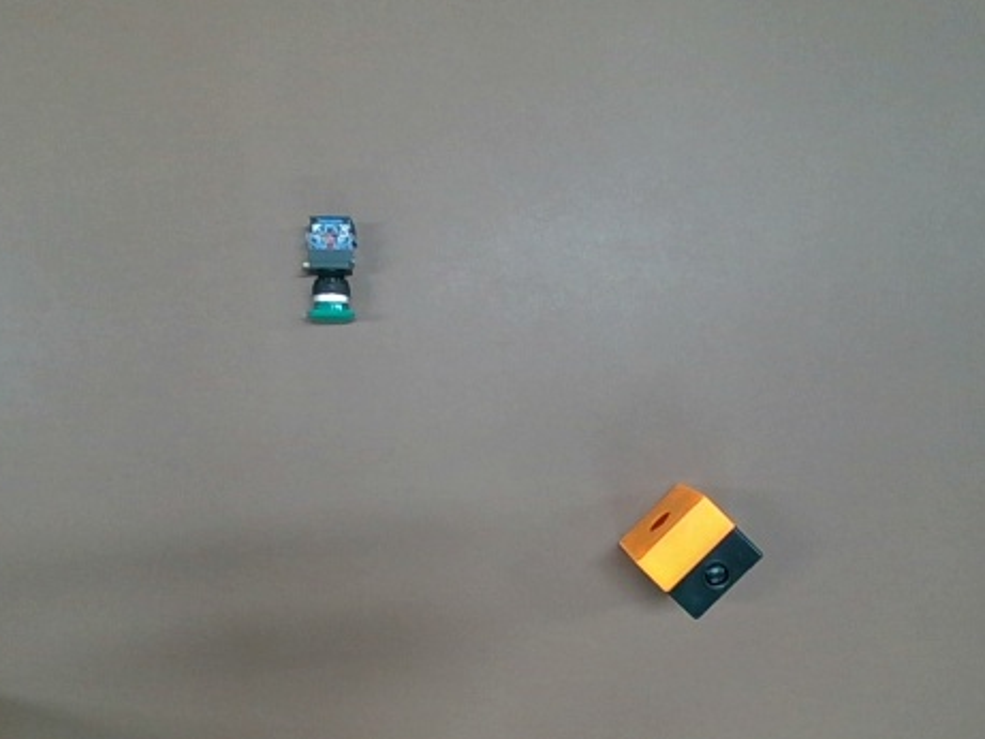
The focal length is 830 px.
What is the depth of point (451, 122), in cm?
65.2
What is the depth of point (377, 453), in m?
0.69
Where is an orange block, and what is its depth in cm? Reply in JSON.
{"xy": [671, 539], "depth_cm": 61.3}
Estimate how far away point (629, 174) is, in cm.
65.5
